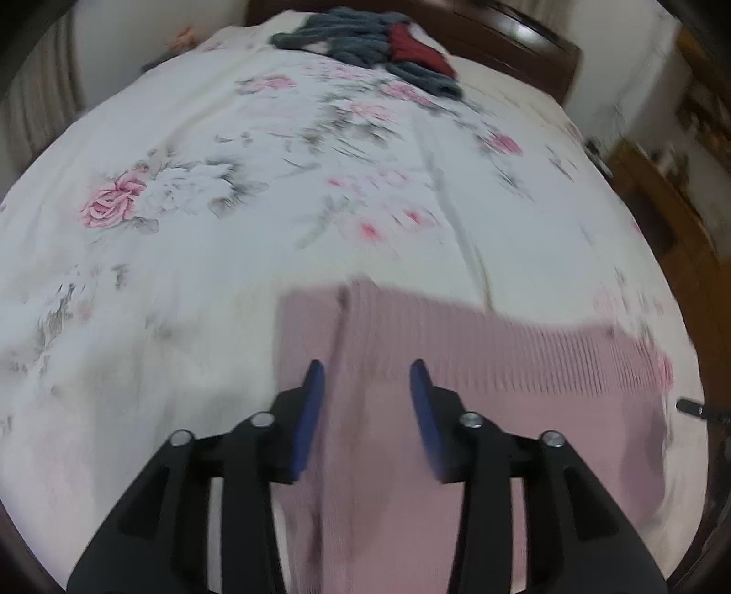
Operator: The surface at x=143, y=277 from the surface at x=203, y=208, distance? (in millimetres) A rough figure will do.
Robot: approx. 99 millimetres
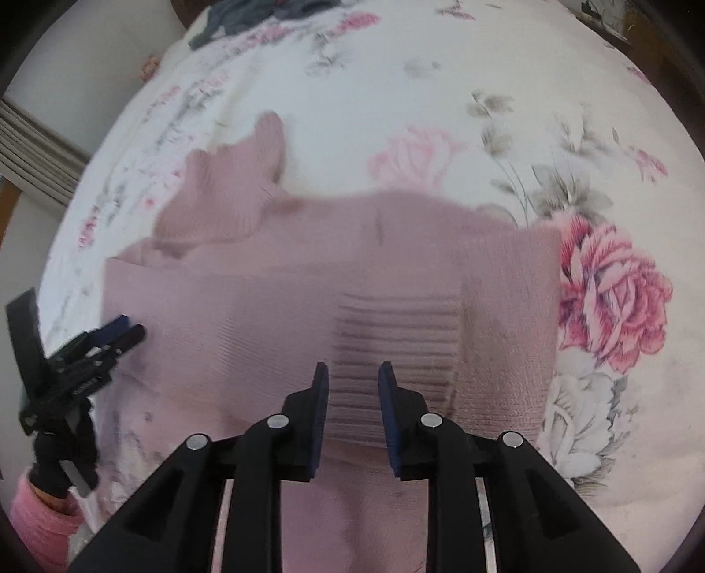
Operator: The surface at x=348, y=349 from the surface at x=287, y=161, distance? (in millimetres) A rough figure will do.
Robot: approx. 187 millimetres
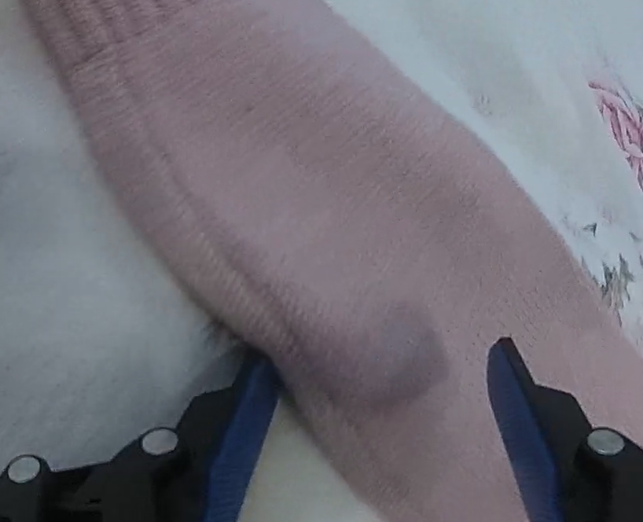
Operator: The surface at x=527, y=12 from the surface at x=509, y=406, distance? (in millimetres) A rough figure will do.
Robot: approx. 249 millimetres
